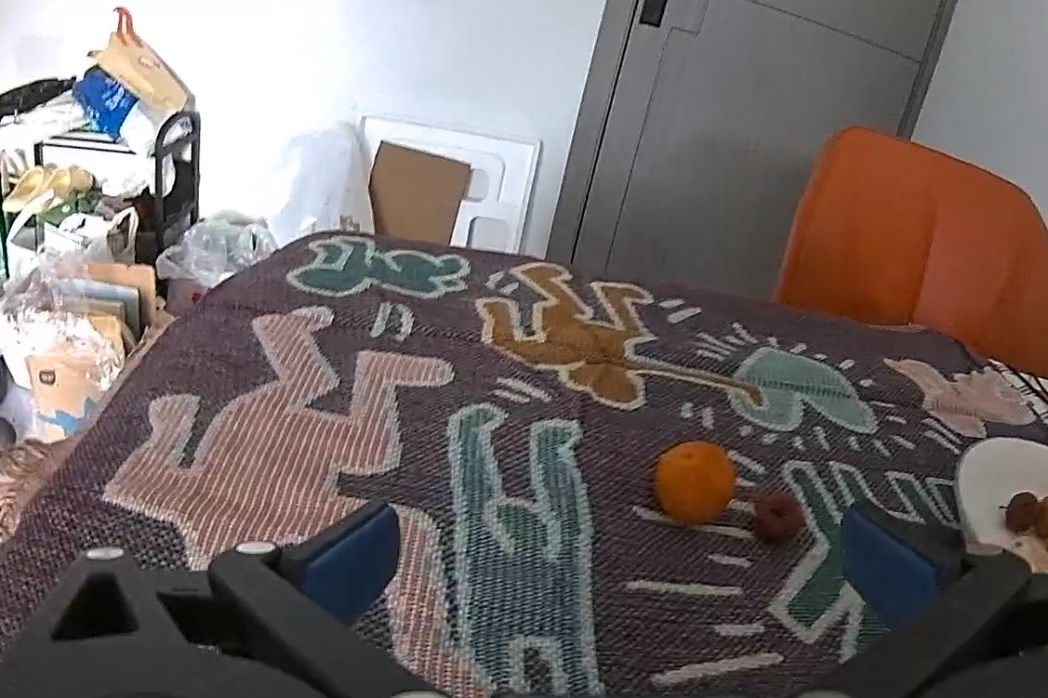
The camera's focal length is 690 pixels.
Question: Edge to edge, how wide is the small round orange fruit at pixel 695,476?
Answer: About 4.0 cm

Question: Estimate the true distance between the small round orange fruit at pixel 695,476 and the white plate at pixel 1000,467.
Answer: About 22.8 cm

